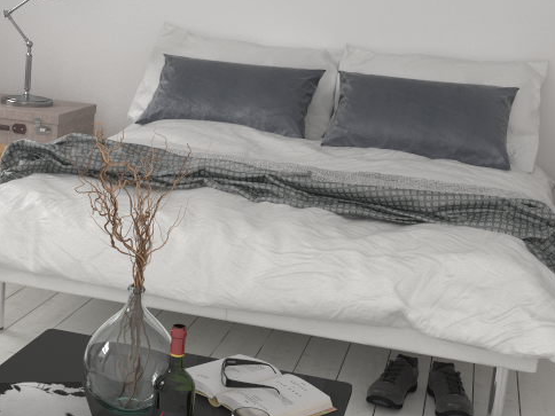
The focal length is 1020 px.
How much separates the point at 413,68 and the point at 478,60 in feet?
1.38

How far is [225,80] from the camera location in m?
4.83

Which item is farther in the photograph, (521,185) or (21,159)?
(521,185)

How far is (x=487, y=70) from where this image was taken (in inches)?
193

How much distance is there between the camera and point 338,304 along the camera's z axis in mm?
3035

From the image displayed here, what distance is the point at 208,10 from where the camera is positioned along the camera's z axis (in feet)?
17.6

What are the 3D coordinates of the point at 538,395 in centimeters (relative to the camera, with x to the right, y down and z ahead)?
(85, 61, 348)

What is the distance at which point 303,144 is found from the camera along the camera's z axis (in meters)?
4.56

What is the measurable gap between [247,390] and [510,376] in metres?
1.55

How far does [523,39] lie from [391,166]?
136cm

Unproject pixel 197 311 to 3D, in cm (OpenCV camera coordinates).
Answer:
(-25, 33, 324)

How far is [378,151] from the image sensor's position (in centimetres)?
460

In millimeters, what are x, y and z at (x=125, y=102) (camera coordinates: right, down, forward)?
(-837, -582, 5544)

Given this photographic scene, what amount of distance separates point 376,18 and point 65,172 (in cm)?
217

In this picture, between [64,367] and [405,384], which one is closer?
[64,367]

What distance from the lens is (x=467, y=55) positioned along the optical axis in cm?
515

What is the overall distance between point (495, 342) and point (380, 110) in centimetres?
190

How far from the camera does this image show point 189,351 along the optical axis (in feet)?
11.5

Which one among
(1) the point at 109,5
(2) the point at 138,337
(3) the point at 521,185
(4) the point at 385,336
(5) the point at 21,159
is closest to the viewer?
(2) the point at 138,337

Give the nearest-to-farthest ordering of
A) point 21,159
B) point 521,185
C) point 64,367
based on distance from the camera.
point 64,367
point 21,159
point 521,185

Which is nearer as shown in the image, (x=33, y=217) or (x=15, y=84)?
(x=33, y=217)

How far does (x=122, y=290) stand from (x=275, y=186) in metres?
0.68

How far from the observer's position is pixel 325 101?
501cm
